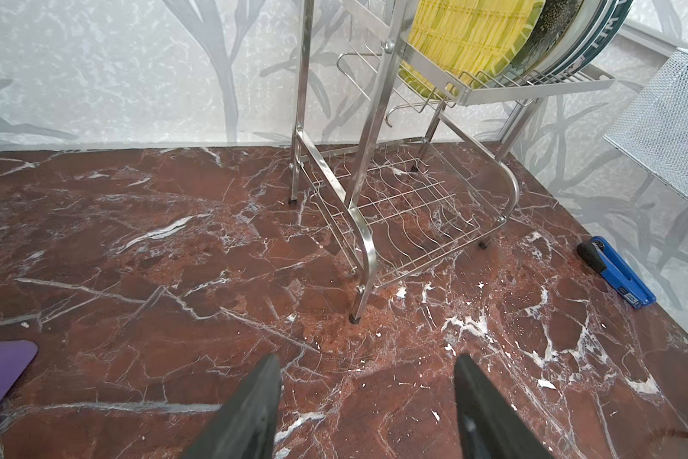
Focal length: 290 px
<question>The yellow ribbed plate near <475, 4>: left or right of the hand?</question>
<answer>right</answer>
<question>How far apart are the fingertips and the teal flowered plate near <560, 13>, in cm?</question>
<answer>roughly 34 cm</answer>
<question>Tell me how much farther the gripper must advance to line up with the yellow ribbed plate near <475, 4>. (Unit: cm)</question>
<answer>roughly 29 cm</answer>
